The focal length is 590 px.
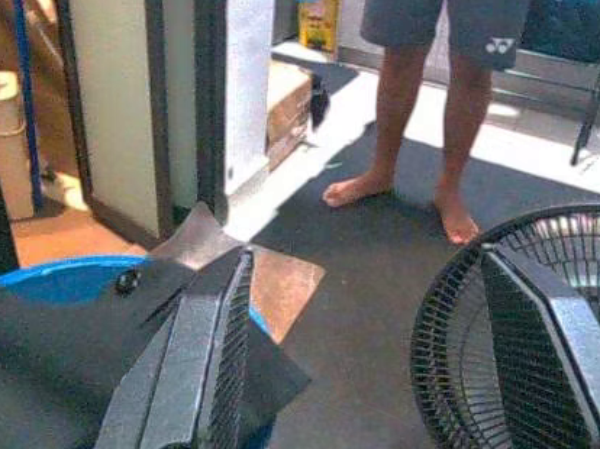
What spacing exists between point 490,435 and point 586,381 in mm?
534

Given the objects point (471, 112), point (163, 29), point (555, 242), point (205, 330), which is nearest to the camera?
point (205, 330)

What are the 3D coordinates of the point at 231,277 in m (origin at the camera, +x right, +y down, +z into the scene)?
(-0.011, 0.009, 0.097)

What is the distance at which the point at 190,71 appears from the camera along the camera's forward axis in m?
1.153

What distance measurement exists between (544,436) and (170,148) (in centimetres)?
115.3

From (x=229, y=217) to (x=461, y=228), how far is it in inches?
21.78

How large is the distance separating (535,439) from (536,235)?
0.446 meters

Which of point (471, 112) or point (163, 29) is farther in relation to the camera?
point (471, 112)

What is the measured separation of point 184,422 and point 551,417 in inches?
1.96

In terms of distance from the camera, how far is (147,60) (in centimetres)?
104.0

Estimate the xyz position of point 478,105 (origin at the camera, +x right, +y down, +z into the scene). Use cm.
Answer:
(41.2, -27.6, 132.4)

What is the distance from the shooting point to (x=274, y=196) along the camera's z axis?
1.492 m

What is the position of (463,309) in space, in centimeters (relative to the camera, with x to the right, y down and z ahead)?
(14.9, 7.7, 53.8)

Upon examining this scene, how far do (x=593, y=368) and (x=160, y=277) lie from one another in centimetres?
38.3

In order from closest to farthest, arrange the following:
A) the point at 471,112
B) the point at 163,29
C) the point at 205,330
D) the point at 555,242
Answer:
the point at 205,330 → the point at 555,242 → the point at 163,29 → the point at 471,112

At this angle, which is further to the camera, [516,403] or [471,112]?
[471,112]

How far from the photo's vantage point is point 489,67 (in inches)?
48.12

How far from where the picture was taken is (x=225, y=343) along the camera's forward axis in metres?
0.085

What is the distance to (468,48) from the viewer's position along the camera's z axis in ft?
3.985

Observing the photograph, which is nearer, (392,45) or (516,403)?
(516,403)

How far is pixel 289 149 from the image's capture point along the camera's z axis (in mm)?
1636

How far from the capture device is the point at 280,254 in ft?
4.296

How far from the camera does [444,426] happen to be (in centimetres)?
57.0
